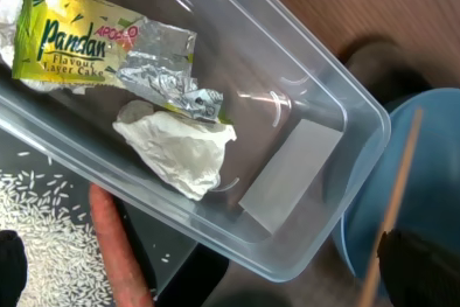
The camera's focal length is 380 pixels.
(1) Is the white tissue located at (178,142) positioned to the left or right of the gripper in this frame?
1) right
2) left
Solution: 2
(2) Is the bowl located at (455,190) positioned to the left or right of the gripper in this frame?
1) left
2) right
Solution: 2
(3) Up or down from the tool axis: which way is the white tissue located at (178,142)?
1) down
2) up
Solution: 1
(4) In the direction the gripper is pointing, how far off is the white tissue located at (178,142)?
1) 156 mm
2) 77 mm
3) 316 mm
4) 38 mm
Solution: 1
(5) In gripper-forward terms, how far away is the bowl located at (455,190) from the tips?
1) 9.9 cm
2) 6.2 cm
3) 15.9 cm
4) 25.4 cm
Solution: 4
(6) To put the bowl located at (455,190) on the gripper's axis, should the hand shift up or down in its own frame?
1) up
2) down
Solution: 2
